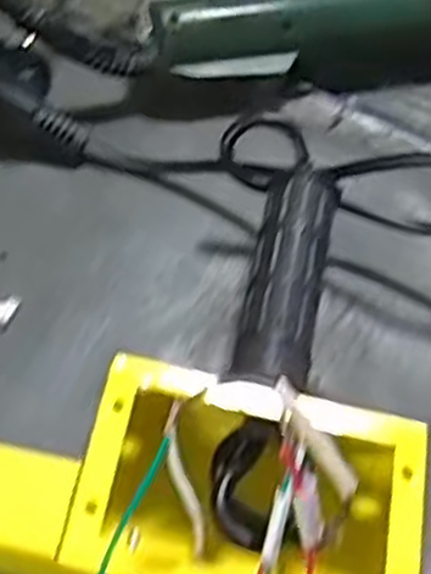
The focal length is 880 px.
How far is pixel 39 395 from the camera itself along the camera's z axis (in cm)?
32.7

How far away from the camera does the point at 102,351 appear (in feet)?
1.098

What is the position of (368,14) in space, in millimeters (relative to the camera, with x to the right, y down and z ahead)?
(74, -131, 413)

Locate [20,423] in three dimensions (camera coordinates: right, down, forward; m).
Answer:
(-0.069, 0.047, 0.321)

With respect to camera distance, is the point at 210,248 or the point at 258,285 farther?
the point at 210,248

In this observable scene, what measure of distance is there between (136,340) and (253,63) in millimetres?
144

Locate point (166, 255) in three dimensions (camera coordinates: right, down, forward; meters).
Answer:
(-0.020, -0.013, 0.360)

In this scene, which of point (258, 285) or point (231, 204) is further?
point (231, 204)

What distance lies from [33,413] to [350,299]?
0.421 feet

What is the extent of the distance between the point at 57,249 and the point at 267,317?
0.103m

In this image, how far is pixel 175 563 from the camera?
0.255 meters

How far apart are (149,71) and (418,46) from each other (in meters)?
0.137

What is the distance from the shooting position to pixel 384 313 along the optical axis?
355mm

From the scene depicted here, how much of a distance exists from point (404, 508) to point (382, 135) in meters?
0.194

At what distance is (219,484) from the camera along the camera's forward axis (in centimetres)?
28.2

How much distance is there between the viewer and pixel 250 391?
278 mm

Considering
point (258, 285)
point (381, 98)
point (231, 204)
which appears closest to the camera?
point (258, 285)

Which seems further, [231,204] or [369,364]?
[231,204]

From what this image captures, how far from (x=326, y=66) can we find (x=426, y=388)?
0.547 ft

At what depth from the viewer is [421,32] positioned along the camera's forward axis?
1.395 ft

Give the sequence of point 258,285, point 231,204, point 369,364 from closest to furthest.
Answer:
point 258,285, point 369,364, point 231,204

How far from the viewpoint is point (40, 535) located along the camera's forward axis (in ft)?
0.832

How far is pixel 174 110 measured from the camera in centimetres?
40.4
